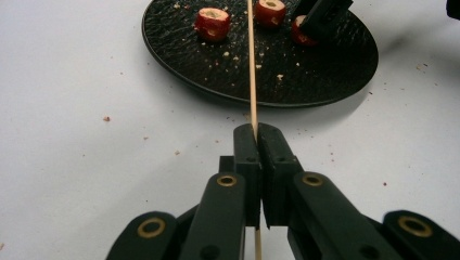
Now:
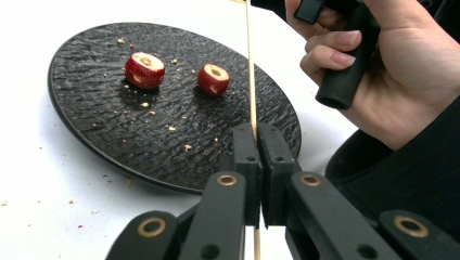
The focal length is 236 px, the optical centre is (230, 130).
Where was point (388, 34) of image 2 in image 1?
out of view
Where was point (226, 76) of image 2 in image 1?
[281, 4]
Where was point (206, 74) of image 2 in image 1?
[264, 8]
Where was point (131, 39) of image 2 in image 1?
[184, 2]
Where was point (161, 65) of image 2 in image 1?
[225, 14]
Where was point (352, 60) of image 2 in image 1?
out of view
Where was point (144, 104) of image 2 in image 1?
[226, 53]
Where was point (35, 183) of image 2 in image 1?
[185, 135]
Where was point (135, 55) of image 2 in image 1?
[201, 12]
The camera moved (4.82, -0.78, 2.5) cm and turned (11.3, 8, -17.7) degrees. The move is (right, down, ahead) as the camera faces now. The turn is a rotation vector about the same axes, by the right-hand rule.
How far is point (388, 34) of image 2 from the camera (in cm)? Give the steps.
Same point in image 1: out of view, so can't triangulate
Depth by eye ≈ 13.6 cm
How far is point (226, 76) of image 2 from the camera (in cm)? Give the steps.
Same point in image 1: (281, 4)
Lens distortion: small
Without the rotation = (281, 4) rotated by (-11.3, -8, 17.7) degrees = (271, 75)
Shift in x = 271 - 226 = 45 px
Pixels from centre = 271 - 230 = 41 px
Depth = (focal length * move right - pixels from centre * move ahead) / shift = (236 * 4.82 - 41 * 2.5) / 45 = (1137.52 - 102.5) / 45 = 1035.02 / 45 = 23.0 cm
